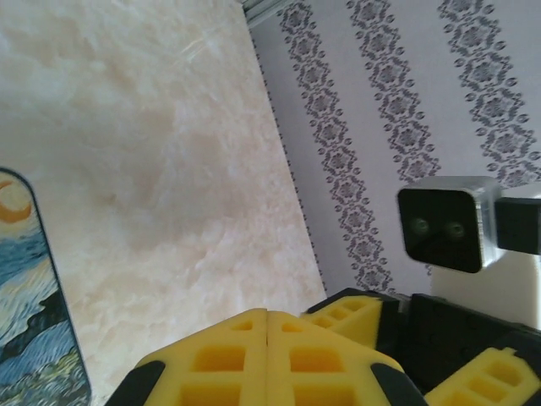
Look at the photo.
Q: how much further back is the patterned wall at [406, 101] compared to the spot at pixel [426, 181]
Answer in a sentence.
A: The patterned wall at [406, 101] sits deeper in the scene than the spot at pixel [426, 181], by 41.3 cm.
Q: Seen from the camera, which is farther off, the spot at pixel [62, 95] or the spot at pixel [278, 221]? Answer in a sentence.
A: Of the spot at pixel [62, 95] and the spot at pixel [278, 221], the more distant from the viewpoint is the spot at pixel [278, 221].
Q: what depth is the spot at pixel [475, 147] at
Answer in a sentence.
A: The spot at pixel [475, 147] lies at roughly 54.0 cm from the camera.
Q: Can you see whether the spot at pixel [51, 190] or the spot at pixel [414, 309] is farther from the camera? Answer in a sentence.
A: From the camera's viewpoint, the farther of the spot at pixel [51, 190] and the spot at pixel [414, 309] is the spot at pixel [51, 190].
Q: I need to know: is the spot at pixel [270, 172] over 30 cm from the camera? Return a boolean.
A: true
